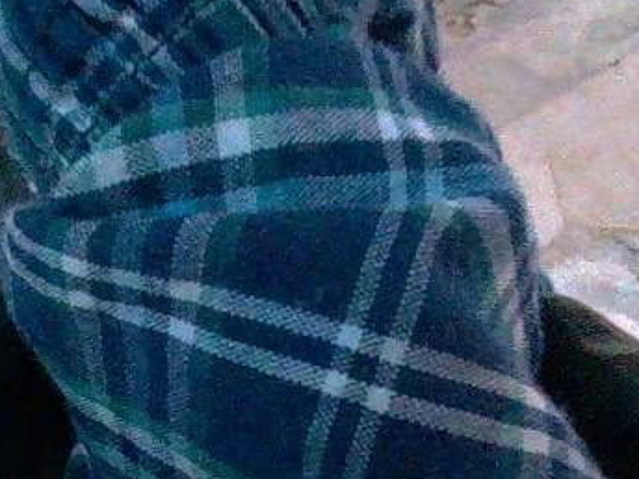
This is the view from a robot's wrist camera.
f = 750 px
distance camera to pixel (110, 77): 8.5 cm
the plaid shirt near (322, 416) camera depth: 6.1 cm
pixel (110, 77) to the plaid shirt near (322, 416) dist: 4.7 cm
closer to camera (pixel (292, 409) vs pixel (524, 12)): Pixel (292, 409)
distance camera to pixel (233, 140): 7.0 cm
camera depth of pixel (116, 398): 6.8 cm
